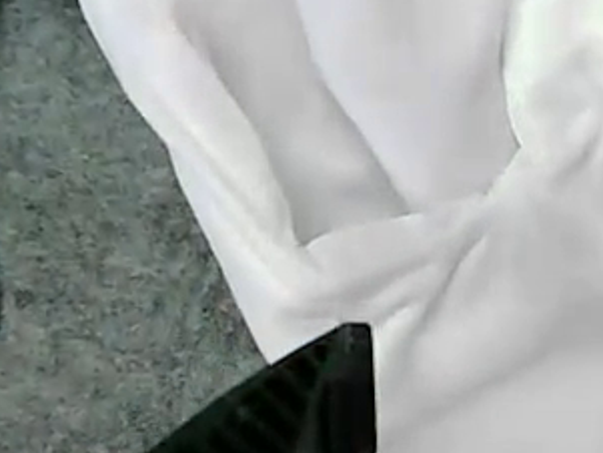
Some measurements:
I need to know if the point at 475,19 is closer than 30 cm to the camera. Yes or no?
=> yes
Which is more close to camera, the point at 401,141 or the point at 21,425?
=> the point at 401,141
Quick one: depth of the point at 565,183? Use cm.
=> 18.1 cm
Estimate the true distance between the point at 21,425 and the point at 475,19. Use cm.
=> 13.1 cm
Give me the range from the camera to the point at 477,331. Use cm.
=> 19.2 cm
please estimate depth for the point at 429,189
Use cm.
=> 18.4 cm
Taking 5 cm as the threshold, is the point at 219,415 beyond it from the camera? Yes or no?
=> yes
